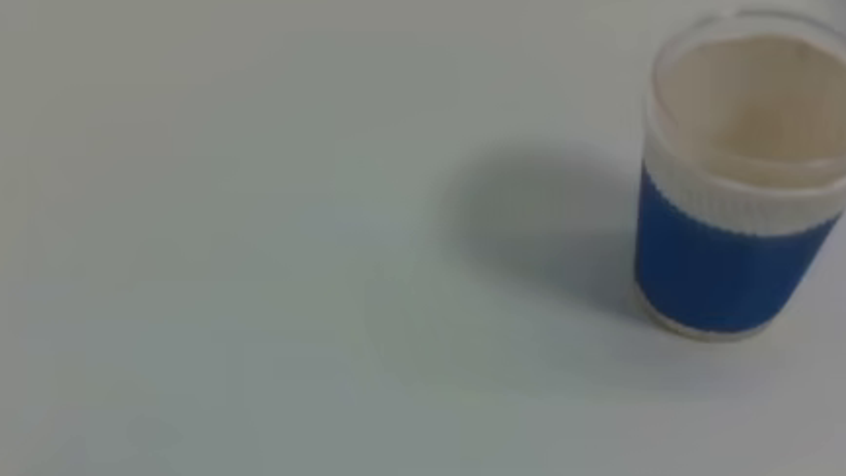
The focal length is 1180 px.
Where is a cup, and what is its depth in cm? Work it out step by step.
Location: (770, 110)
Endpoints: (754, 332), (775, 11)
Span in pixels = √((775 - 754)² + (332 - 11)²) = 322 px
Actual span ≈ 11.1 cm
Distance = focal length · actual span / span in pixels = 1180 · 11.1 / 322 = 40.7 cm
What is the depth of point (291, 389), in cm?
42.7
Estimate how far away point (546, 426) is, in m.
0.411
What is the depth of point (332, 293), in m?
0.454
